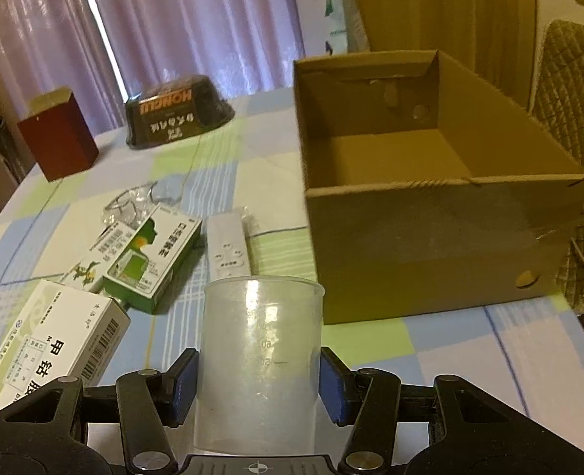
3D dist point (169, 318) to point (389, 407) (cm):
28
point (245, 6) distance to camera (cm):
126
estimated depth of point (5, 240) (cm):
48
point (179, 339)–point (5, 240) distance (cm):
43
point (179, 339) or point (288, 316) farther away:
point (179, 339)
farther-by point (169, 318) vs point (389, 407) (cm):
25
